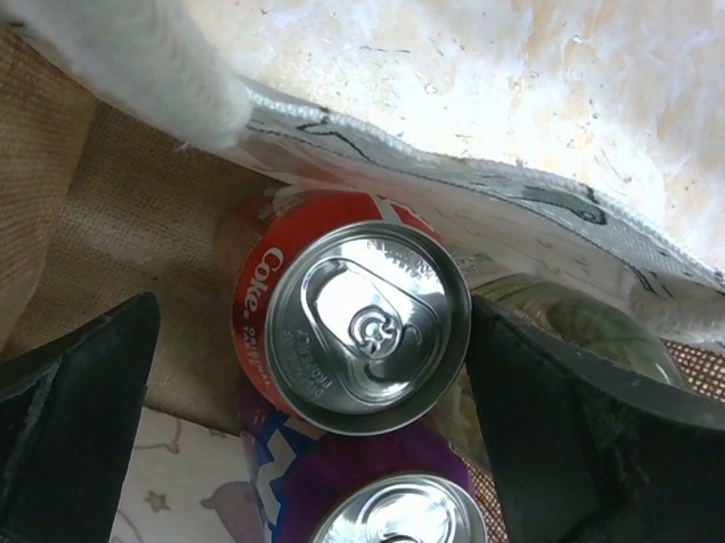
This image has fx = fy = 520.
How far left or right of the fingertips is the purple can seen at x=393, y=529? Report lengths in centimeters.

2.3 centimeters right.

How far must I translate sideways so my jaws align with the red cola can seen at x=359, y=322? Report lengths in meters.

0.012 meters right.

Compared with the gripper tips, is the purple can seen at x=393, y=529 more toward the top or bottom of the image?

Bottom.

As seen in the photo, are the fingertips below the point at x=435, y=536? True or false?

False.

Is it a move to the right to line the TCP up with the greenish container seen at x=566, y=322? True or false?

True.

